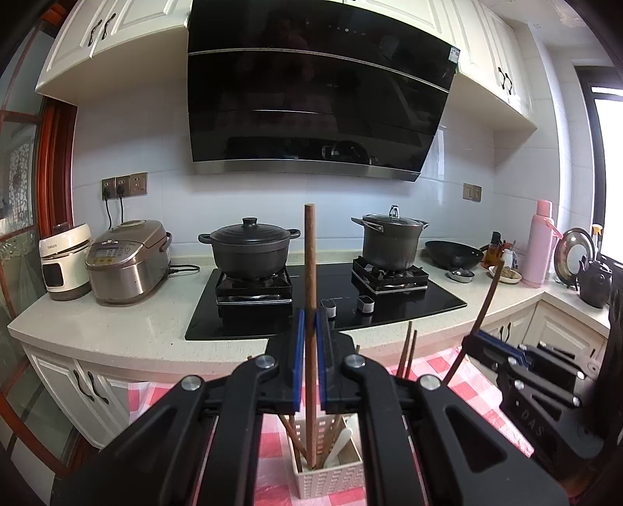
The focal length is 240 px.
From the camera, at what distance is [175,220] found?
0.877 m

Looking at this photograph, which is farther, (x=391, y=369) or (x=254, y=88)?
(x=254, y=88)

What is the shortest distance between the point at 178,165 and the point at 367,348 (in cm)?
92.6

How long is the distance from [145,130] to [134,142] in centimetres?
7.1

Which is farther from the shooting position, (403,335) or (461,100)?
(461,100)

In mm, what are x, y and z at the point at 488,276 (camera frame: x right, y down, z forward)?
(813, 93, 878)

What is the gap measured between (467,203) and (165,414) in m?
1.504

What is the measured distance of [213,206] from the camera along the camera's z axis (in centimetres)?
89.9

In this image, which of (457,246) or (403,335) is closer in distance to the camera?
(403,335)

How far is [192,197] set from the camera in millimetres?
867

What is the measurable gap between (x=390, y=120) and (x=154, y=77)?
97.6 centimetres

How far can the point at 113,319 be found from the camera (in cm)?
48.6

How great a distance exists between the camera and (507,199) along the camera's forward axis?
108.0 cm

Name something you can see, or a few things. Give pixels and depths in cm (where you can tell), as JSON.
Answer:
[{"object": "rice cooker", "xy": [129, 265], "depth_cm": 53.8}, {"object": "black hob", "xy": [409, 308], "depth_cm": 63.9}, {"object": "white spoon", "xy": [341, 444], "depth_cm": 23.0}, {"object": "counter", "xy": [117, 331], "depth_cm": 44.4}, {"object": "white slotted utensil basket", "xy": [331, 479]}, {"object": "wok", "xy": [452, 253], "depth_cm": 95.8}]

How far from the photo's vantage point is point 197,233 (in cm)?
91.5

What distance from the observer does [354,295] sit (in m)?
0.712

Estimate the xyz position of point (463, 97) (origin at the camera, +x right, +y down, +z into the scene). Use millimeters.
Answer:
(729, -758, 786)

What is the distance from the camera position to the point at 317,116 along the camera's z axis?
2.287 feet
